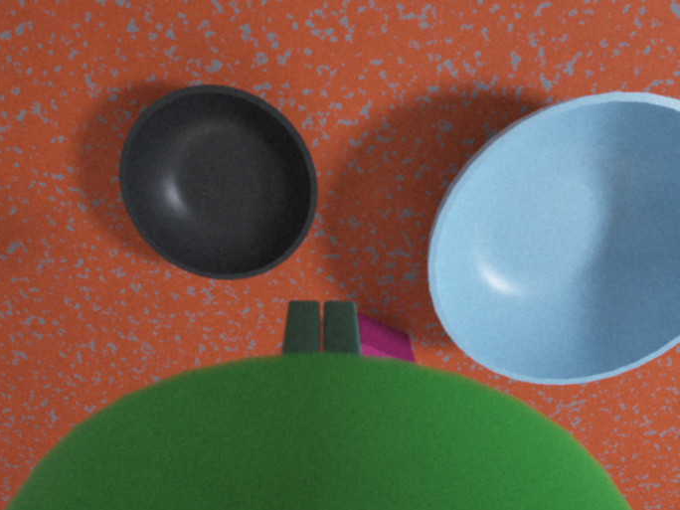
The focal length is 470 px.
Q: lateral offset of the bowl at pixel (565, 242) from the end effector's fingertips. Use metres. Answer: right by 0.121 metres
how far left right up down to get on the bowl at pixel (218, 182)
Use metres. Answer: left by 0.050 metres, up by 0.014 metres
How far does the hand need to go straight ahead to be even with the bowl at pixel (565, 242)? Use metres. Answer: 0.111 metres
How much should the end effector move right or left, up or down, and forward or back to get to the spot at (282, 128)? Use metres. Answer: left by 0.017 metres, up by 0.041 metres, forward by 0.097 metres
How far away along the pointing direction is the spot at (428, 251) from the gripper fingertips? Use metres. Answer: 0.076 metres
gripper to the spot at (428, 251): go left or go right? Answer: right
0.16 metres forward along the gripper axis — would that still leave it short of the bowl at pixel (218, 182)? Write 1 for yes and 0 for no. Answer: 0
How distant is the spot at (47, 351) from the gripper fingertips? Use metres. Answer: 0.219 metres
